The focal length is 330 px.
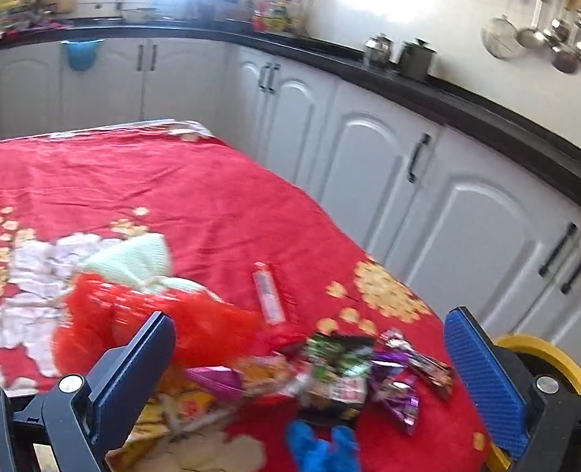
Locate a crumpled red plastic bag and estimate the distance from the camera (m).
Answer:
(118, 319), 0.172 m

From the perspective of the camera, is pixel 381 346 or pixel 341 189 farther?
pixel 341 189

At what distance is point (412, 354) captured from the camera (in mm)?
264

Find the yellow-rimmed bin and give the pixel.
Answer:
[552, 362]

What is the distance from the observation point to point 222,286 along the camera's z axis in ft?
0.991

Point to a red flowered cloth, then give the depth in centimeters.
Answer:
[102, 200], 36.2 centimeters

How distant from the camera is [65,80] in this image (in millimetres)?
1081

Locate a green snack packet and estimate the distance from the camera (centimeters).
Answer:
[338, 373], 22.8 centimeters

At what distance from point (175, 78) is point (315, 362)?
1552 mm

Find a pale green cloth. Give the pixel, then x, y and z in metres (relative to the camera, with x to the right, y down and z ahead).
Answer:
(134, 260), at (-0.132, 0.021, 0.257)

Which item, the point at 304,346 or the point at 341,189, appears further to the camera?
the point at 341,189

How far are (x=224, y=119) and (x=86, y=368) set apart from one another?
1.599 m

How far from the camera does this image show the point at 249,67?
1331 mm

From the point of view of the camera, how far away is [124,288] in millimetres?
190

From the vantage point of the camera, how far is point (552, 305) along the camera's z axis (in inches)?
20.05

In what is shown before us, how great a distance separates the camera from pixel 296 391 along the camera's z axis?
0.209m

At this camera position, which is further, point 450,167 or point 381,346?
point 450,167

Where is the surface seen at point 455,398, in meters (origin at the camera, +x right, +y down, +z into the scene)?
(0.145, 0.147, 0.243)

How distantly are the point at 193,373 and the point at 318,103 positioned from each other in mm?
998

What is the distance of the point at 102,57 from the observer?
112.4 centimetres

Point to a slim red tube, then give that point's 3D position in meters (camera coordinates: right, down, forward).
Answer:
[268,295], at (-0.019, 0.051, 0.282)

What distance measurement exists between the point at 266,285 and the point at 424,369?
0.522 feet

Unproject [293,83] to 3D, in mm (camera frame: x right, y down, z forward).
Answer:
(8, -545, 1100)
